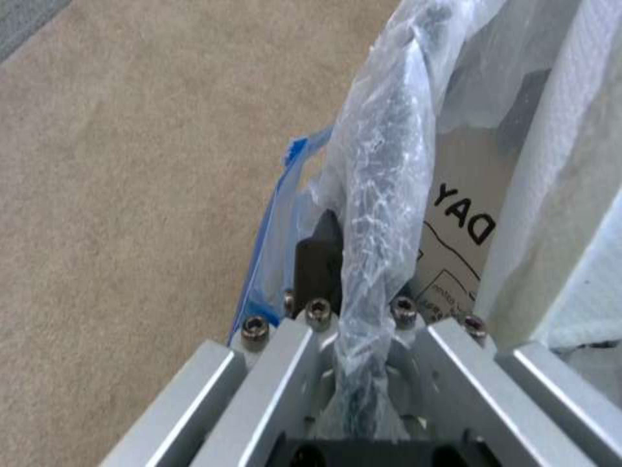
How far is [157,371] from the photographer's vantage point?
14.60 inches

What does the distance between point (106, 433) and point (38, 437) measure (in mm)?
70

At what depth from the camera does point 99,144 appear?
492 millimetres

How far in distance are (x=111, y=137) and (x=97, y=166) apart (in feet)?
0.146

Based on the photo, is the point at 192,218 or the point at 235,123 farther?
the point at 235,123

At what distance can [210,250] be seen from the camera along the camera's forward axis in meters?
0.423

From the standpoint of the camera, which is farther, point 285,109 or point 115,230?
point 285,109

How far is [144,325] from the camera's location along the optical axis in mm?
390

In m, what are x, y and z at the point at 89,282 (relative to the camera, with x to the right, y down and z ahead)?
(-0.292, 0.045, 0.411)

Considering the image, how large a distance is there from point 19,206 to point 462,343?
57.9 cm

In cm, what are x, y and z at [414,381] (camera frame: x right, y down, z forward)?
(3.1, 3.3, 9.6)

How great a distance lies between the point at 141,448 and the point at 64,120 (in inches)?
23.53

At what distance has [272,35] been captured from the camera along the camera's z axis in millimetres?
624

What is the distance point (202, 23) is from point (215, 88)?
144 millimetres

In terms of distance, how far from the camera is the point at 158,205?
17.91 inches

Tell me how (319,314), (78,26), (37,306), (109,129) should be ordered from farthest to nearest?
(78,26) → (109,129) → (37,306) → (319,314)

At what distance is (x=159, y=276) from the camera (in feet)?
1.357

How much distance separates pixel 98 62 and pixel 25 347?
1.245 feet

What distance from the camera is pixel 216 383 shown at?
0.251 ft

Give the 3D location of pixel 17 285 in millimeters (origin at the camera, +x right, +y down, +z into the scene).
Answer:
(-377, 46, 401)

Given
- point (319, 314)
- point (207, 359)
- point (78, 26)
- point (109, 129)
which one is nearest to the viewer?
point (207, 359)

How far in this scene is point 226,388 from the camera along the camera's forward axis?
3.14 inches

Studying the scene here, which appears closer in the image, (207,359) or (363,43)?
(207,359)
